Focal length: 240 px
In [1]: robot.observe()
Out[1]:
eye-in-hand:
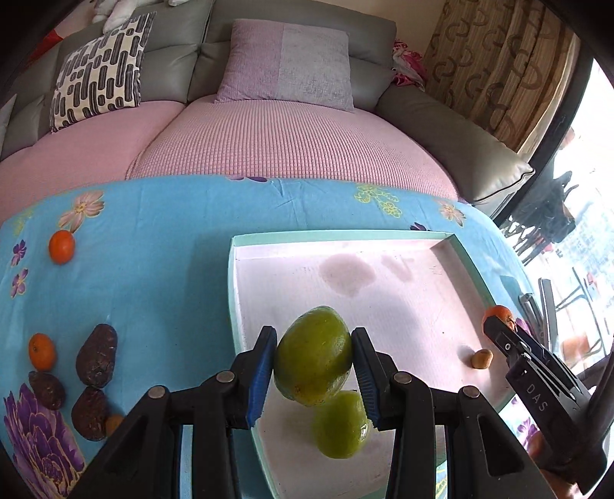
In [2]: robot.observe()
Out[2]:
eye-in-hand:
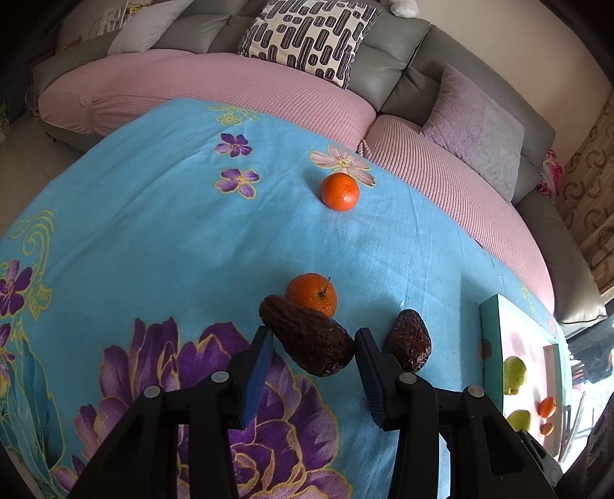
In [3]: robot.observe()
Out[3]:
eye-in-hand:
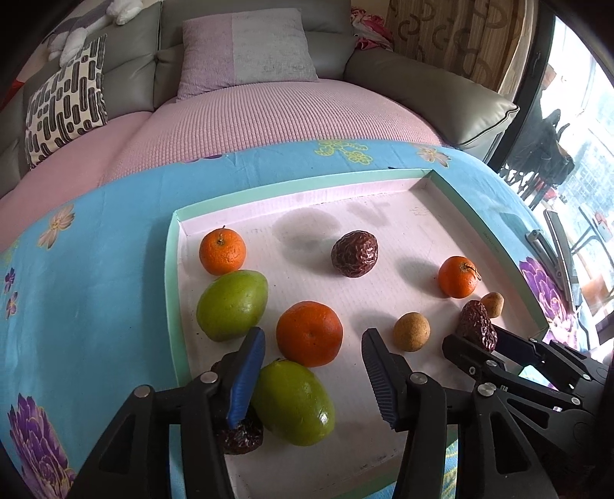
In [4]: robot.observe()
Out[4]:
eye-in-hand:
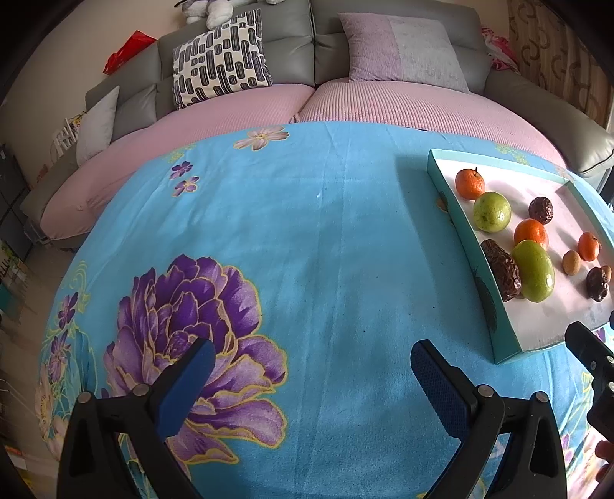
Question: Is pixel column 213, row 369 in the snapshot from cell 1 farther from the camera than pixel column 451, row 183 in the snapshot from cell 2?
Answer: No.

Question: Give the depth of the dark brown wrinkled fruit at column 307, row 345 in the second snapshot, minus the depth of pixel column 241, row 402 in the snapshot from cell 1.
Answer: 36 mm.

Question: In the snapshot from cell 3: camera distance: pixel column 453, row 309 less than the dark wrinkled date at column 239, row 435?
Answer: No.

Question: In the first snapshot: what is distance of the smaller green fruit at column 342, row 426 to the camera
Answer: 118 mm.

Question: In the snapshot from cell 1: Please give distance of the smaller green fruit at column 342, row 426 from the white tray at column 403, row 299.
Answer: 148 mm.

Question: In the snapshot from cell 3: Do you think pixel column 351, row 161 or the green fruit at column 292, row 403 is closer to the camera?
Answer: The green fruit at column 292, row 403.

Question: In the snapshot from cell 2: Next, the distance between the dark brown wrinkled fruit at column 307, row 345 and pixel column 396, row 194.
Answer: 241 mm.

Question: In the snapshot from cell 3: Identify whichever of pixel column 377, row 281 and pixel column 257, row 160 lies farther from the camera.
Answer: Pixel column 257, row 160.

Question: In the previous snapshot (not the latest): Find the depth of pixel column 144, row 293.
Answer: 153 mm.

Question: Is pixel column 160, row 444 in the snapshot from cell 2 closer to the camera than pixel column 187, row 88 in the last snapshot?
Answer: Yes.

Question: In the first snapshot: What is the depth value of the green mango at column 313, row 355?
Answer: 97 mm.

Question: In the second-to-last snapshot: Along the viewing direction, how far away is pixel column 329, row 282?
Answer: 171 mm.

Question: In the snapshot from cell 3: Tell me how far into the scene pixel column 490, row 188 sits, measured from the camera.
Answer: 297 mm.

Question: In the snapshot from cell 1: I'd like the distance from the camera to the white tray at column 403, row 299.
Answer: 227 mm.

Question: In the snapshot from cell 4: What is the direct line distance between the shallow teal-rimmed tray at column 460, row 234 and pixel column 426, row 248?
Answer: 38 mm.

